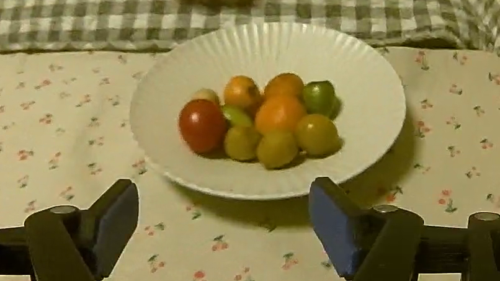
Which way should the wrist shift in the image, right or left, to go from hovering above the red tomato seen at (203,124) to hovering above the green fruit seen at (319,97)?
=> right
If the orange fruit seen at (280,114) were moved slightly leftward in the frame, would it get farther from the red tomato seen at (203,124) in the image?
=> no
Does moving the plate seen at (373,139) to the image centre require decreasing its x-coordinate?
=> yes
